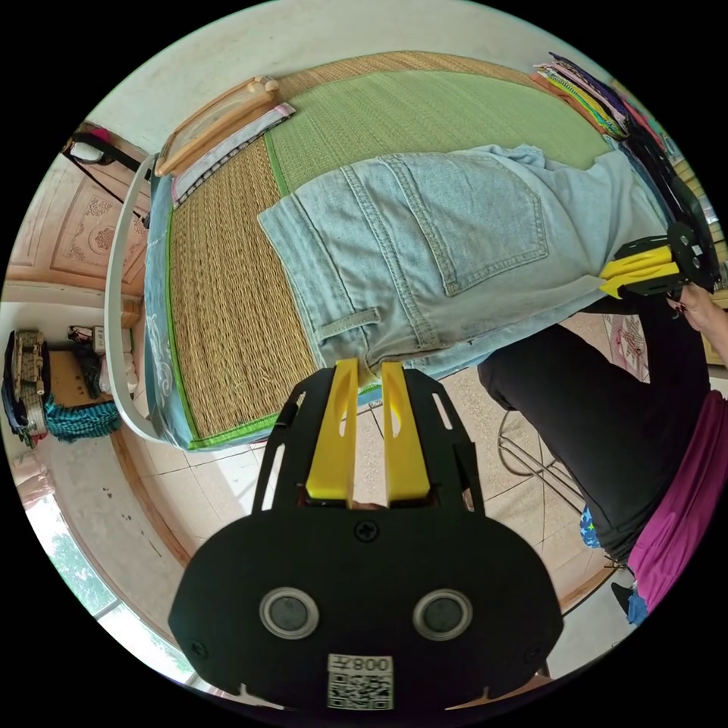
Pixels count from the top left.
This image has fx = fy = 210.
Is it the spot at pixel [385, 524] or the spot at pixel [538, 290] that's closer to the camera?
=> spot at pixel [385, 524]
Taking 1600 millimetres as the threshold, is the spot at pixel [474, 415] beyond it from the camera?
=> no
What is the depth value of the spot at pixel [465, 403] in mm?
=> 1053
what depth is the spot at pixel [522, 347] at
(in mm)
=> 304
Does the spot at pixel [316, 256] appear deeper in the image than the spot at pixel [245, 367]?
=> no
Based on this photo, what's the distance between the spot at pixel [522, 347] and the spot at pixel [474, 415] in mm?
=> 866
